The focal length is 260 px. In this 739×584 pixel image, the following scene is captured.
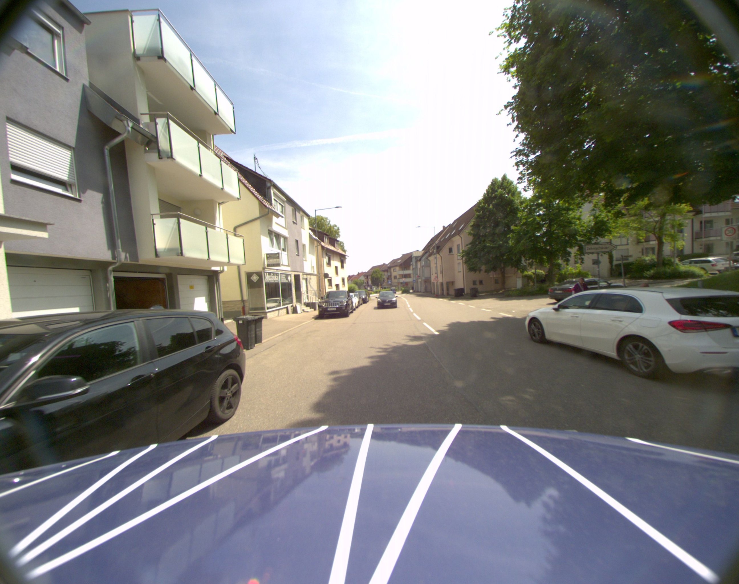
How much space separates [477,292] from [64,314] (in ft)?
98.7

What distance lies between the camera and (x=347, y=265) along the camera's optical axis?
4182 centimetres

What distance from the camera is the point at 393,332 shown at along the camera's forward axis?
10195 millimetres

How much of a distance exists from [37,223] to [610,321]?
36.9 feet

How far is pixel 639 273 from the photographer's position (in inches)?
1060

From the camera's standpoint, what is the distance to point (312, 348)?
794 cm

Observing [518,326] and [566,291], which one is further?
[566,291]

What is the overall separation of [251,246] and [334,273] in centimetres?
1995

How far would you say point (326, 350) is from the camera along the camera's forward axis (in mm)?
7537

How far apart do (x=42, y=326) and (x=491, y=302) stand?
79.3ft

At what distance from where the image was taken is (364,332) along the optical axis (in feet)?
34.7

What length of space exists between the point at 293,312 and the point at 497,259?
82.0ft

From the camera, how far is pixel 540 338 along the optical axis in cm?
667

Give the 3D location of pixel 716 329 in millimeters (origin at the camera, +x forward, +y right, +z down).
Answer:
(3439, 4585, 457)

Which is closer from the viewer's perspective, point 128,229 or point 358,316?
point 128,229

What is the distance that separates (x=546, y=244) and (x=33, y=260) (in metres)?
30.0

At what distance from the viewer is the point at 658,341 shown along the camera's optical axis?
3.80 m

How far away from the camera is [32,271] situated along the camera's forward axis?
5373mm

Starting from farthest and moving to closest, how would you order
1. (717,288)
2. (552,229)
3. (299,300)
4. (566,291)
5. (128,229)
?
1. (552,229)
2. (299,300)
3. (566,291)
4. (717,288)
5. (128,229)

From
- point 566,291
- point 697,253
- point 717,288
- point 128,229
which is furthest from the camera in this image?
point 697,253

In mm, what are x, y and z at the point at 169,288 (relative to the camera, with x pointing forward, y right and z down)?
(9166, -7120, -214)

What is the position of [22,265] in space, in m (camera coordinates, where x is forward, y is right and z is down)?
(5.21, -6.99, -0.59)
